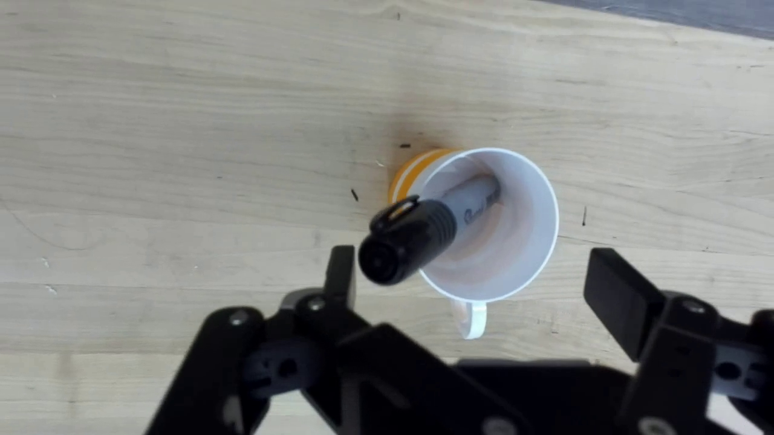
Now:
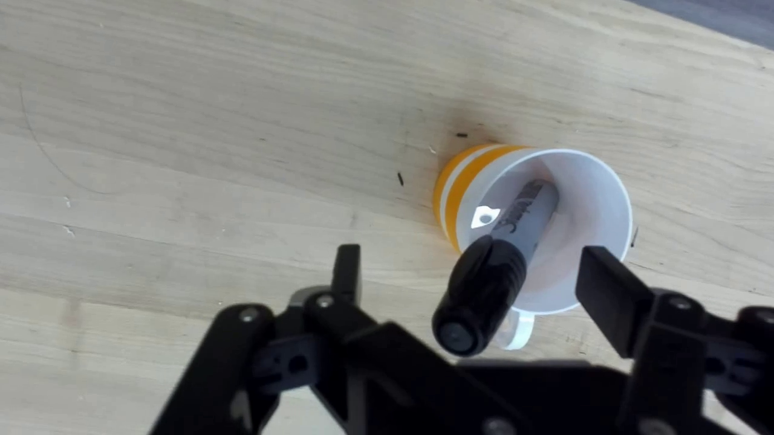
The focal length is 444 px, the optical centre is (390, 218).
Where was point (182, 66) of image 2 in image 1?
[134, 121]
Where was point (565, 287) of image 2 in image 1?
[510, 273]
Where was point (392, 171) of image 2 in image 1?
[346, 189]
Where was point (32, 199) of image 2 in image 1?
[11, 264]
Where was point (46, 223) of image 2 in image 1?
[28, 285]
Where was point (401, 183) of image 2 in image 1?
[356, 199]
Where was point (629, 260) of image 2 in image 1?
[583, 238]
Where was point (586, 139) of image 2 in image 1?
[522, 132]
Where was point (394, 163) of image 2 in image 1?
[346, 181]
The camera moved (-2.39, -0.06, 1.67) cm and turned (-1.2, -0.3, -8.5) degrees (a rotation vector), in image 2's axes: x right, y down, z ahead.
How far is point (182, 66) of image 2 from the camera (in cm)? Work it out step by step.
In image 1: (134, 121)
Lens distortion: small
Without the rotation = (134, 121) rotated by (1.2, 0.3, 8.5) degrees = (153, 75)
Parallax in x = 153 - 182 = -29 px
Pixels from centre = 153 - 390 = -237 px
Depth = (focal length * move right - pixels from centre * move ahead) / parallax = (444 * (-2.39) - (-237) * 1.67) / (-29) = (-1061.16 - (-395.79)) / (-29) = -665.37 / (-29) = 22.9 cm
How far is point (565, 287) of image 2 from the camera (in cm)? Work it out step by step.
In image 1: (510, 273)
Lens distortion: small
Without the rotation = (510, 273) rotated by (1.2, 0.3, 8.5) degrees = (503, 281)
Parallax in x = 503 - 565 = -62 px
Pixels from centre = 503 - 390 = 113 px
Depth = (focal length * move right - pixels from centre * move ahead) / parallax = (444 * (-2.39) - 113 * 1.67) / (-62) = (-1061.16 - 188.71) / (-62) = -1249.87 / (-62) = 20.2 cm
